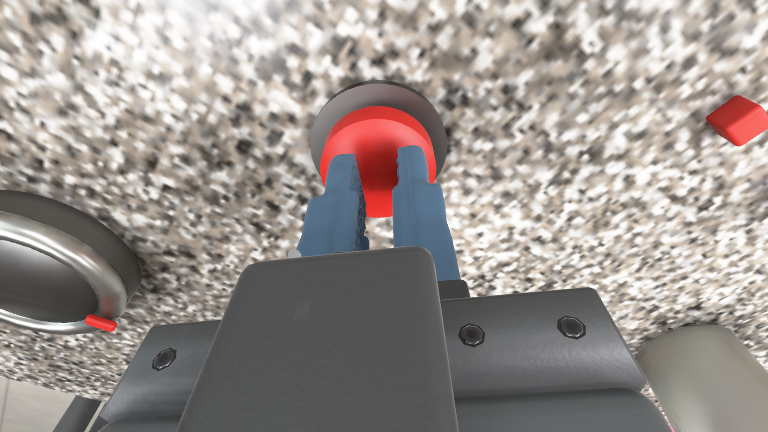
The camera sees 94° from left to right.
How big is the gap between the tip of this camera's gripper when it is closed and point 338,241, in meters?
0.056

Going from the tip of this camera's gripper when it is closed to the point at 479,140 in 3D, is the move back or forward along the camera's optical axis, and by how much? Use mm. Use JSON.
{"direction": "forward", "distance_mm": 35}

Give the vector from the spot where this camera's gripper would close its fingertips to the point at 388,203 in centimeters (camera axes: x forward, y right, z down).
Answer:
(2.5, 0.4, 1.0)

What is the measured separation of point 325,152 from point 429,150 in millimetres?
48

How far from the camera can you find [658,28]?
15.8 cm

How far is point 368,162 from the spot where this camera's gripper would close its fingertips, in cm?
1.4

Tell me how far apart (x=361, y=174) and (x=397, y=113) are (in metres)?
0.033

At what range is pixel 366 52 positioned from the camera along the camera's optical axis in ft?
0.541

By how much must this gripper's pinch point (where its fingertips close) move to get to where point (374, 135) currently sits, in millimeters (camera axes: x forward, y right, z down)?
(1, -3, -19)

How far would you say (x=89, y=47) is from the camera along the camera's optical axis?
164mm

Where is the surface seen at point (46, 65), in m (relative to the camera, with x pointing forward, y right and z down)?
(0.169, -0.157, -0.070)

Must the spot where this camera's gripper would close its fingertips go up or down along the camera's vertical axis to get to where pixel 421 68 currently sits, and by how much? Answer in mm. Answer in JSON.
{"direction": "up", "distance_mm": 52}

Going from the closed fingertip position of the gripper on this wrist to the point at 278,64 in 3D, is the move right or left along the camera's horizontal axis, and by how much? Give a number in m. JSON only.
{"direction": "left", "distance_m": 0.048}

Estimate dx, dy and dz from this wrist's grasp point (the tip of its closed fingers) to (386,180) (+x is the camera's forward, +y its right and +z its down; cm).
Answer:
(1.6, 0.3, 0.0)

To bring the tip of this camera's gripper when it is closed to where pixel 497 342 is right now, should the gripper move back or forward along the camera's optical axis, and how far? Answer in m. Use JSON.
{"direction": "back", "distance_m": 0.092}

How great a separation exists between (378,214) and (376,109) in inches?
2.08

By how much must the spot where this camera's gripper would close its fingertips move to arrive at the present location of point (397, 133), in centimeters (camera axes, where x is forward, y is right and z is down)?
(0.2, 0.7, -2.0)

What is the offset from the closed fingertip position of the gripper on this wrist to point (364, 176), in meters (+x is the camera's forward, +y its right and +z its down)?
(0.015, -0.008, -0.002)

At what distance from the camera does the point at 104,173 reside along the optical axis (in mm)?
207

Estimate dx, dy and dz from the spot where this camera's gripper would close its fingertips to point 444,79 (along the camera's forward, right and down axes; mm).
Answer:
(15, 30, -48)
